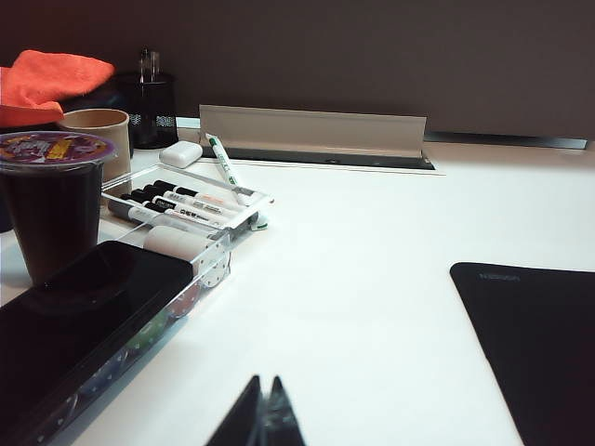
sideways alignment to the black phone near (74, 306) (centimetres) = left 13.3
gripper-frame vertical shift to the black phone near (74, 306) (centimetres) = down 9.1
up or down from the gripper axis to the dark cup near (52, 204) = down
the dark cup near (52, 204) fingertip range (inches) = 11.2
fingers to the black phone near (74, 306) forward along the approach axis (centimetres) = 13.7
